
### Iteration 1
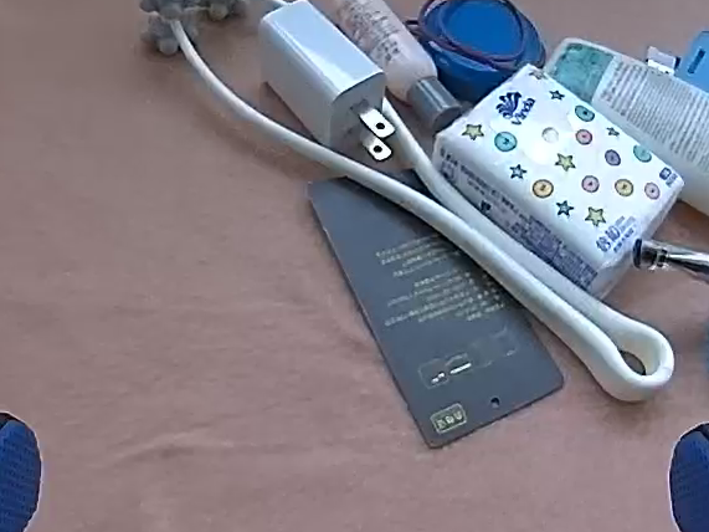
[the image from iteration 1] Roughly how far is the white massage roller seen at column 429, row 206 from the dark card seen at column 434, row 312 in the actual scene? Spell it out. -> Four centimetres

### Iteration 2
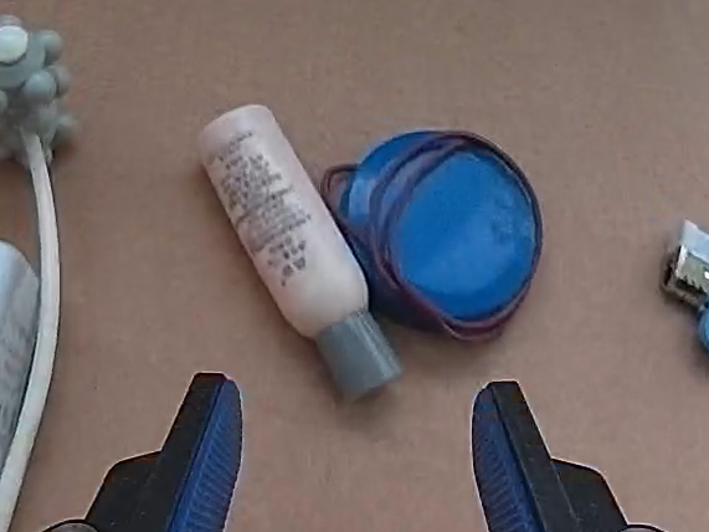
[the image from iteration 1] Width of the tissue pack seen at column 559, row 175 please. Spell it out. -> Seven centimetres
